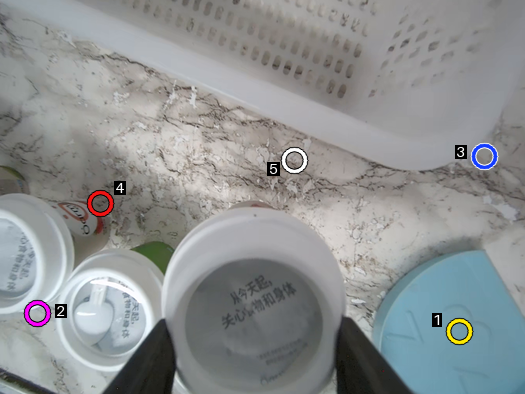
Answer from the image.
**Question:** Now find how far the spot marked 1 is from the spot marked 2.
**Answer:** Straight line: 38.4 centimeters.

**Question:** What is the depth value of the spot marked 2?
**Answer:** 24.2 centimeters from the camera.

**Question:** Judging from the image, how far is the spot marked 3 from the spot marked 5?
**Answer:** Roughly 15.5 centimeters.

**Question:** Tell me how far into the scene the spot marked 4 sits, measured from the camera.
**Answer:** Its depth is about 22.9 centimeters.

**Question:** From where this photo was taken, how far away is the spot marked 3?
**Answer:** Roughly 22.6 centimeters from the viewpoint.

